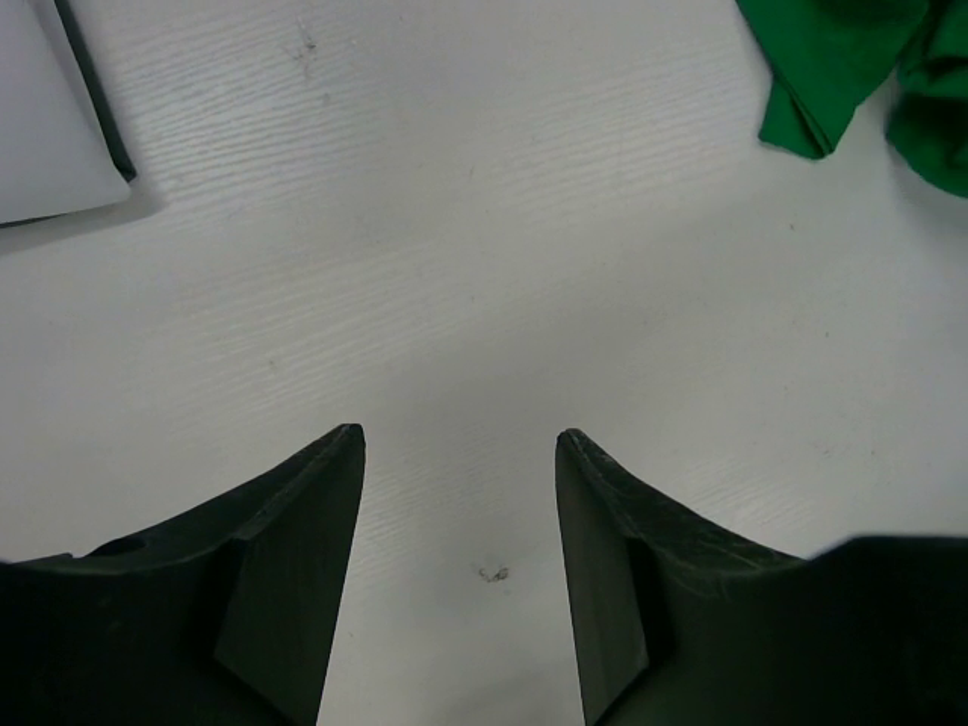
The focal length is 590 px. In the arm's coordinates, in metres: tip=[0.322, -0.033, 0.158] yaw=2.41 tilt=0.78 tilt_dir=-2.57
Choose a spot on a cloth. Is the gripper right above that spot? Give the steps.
Cloth: at (832, 52)
Where the gripper would land: (391, 366)
Gap right in the image ≈ 0.227 m
Gap up in the image ≈ 0.160 m
Image right, in the arm's axes = (cos(yaw), sin(yaw)) = (cos(2.41), sin(2.41)) = (-0.744, 0.668)
Image up, in the arm's axes = (-sin(yaw), cos(yaw)) = (-0.668, -0.744)
Move = gap right × image right + gap up × image up = 0.227 × (-0.744, 0.668) + 0.160 × (-0.668, -0.744) = (-0.276, 0.033) m
Goal = tip + move = (0.322, -0.033) + (-0.276, 0.033) = (0.046, 0.000) m
Length of the move = √((-0.276)² + 0.033²) = 0.278 m
Lined up (within 0.02 m)? 0.278 ≥ 0.02, so no
